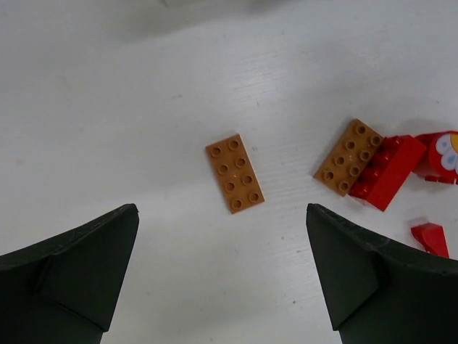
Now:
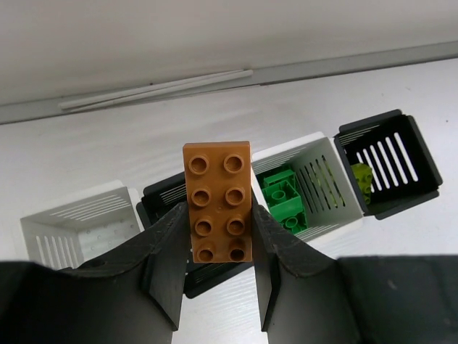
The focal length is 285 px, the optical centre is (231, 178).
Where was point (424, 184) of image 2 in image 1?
out of view
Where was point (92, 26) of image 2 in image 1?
out of view
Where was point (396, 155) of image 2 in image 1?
out of view
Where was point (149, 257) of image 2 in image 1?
on the gripper
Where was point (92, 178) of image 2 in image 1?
out of view
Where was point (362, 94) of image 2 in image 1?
out of view
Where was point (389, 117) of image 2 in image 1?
out of view
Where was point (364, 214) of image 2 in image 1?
out of view
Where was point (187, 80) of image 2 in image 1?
out of view
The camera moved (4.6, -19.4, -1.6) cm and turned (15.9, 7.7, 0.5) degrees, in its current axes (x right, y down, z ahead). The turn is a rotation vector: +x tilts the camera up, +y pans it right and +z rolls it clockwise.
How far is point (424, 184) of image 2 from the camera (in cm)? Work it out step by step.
Match in image 1: out of view, so can't triangulate
Estimated depth ≈ 26.0 cm
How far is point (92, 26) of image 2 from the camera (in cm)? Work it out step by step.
Match in image 1: out of view, so can't triangulate
Estimated depth ≈ 25.0 cm
